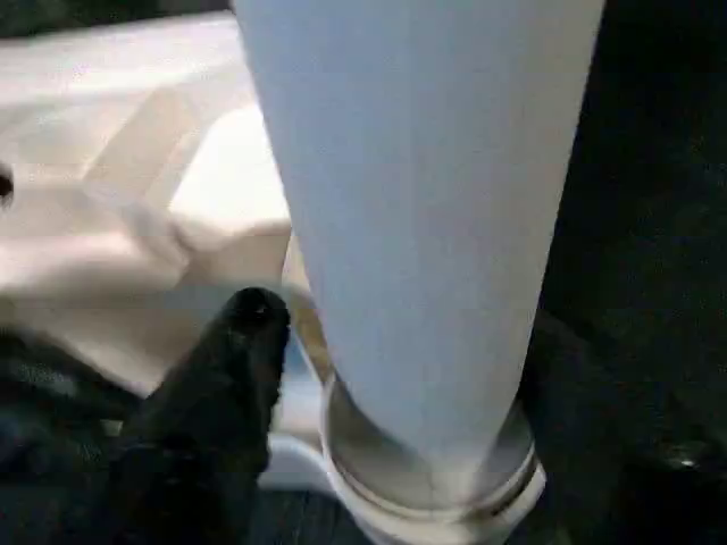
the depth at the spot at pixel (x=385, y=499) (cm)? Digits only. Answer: 9.3
